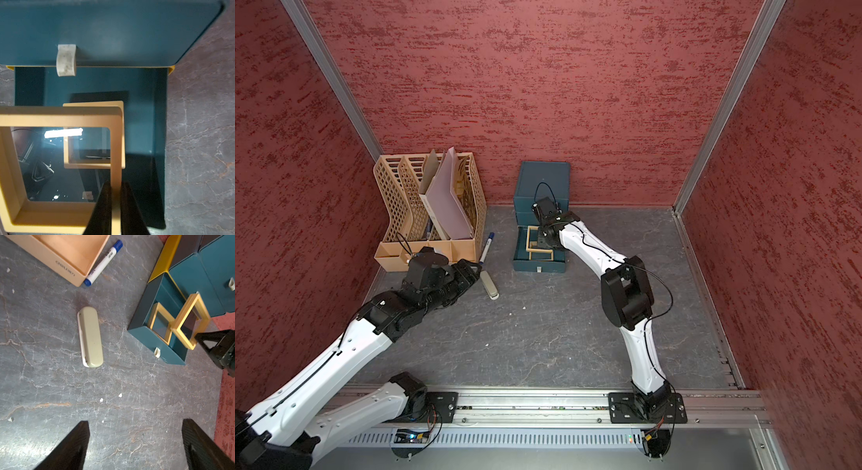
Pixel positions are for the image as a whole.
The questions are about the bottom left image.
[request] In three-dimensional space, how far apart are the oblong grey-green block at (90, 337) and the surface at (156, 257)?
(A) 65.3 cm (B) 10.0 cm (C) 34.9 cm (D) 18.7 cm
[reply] C
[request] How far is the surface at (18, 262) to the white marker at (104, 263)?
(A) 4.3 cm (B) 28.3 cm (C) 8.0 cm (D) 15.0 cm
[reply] D
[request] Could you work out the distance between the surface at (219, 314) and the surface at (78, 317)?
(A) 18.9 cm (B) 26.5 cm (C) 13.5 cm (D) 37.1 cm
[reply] D
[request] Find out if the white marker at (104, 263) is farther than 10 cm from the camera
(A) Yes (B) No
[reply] A
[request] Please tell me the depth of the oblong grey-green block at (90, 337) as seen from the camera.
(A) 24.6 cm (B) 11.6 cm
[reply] A
